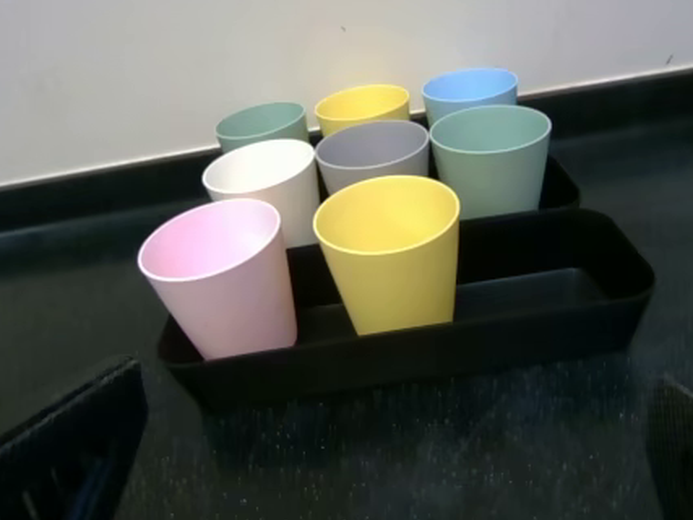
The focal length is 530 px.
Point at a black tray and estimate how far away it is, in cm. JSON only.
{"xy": [557, 277], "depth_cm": 34.4}
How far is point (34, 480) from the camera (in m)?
0.07
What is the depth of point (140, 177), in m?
0.52
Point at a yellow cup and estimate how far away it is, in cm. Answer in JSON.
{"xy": [387, 220], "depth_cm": 31.7}
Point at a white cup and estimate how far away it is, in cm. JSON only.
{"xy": [265, 166], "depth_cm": 38.0}
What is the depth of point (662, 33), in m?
0.49
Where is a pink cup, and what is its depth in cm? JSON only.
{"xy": [239, 324], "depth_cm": 27.6}
